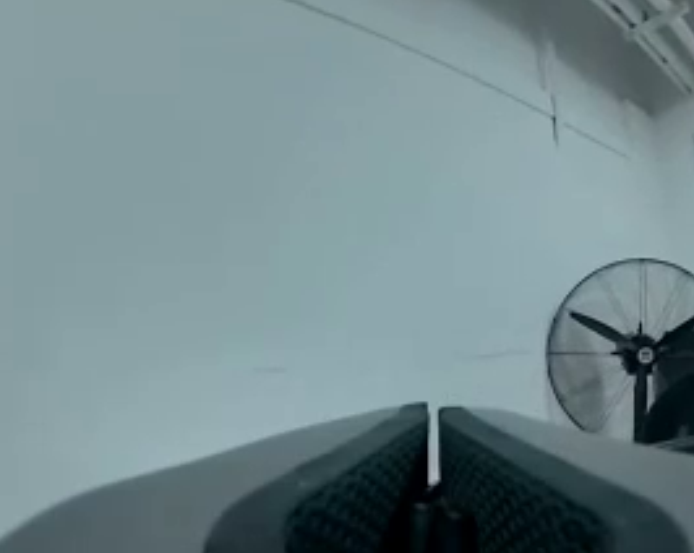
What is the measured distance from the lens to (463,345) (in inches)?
53.37

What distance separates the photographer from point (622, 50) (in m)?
2.217

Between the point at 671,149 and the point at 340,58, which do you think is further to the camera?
the point at 671,149

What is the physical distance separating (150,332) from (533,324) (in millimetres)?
1368

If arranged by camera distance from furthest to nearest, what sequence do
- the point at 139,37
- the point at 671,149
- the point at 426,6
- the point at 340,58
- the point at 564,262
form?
the point at 671,149 > the point at 564,262 > the point at 426,6 > the point at 340,58 > the point at 139,37

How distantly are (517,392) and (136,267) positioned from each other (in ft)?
4.498

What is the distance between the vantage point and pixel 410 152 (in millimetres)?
1309

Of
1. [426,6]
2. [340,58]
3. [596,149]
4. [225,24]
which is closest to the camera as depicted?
[225,24]

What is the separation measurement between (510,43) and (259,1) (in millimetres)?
1262

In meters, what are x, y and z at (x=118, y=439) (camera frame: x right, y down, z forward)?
(-0.550, 0.398, 0.905)

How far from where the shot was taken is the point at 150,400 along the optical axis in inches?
37.19

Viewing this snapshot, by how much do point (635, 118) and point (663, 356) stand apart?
1839mm

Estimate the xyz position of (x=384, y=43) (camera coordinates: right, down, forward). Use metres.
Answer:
(0.114, -0.860, 1.290)

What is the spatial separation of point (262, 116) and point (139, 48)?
1.302 feet

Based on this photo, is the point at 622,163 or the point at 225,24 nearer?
the point at 225,24

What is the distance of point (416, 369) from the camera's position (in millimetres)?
1266

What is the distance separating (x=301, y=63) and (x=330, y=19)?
0.766ft

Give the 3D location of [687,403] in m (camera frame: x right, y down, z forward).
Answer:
(0.468, 0.205, 0.431)

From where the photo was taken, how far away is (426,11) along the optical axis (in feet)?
4.568

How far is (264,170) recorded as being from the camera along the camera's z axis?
3.584ft

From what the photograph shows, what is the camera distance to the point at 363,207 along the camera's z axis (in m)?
1.222

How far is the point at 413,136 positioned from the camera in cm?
131.9

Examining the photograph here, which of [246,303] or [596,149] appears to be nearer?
[246,303]
